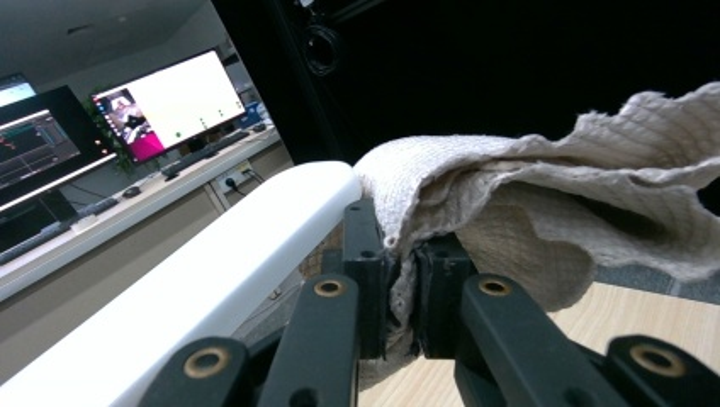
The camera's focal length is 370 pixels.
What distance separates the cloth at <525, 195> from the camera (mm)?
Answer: The depth is 93 mm.
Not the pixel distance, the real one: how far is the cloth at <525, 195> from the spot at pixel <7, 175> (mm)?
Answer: Just about 1998 mm.
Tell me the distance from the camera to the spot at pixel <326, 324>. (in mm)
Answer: The depth is 61 mm.
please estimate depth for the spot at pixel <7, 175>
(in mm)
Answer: The spot at pixel <7, 175> sits about 1464 mm away.
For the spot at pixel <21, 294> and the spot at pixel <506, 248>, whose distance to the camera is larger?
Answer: It would be the spot at pixel <21, 294>.
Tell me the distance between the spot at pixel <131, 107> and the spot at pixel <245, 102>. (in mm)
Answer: Around 547 mm.
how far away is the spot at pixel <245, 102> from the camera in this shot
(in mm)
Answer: Depth: 2012 mm.
